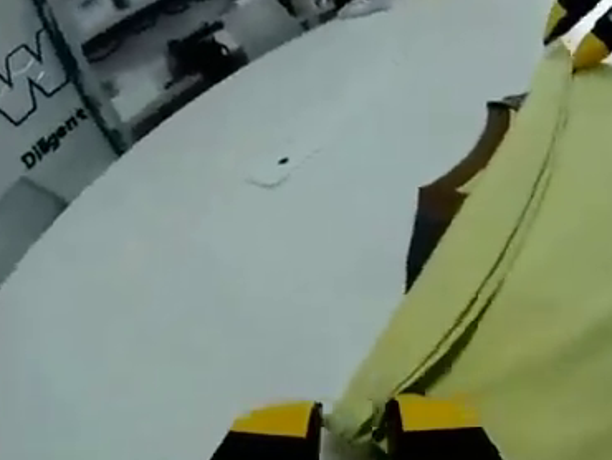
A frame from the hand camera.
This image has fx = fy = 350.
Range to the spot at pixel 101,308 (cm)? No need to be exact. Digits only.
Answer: 27
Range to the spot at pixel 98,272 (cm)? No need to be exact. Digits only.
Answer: 33
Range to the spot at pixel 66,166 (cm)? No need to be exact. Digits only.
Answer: 185
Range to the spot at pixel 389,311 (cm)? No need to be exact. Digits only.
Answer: 16
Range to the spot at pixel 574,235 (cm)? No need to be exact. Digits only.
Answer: 13
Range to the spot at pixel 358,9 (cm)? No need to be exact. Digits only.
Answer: 87
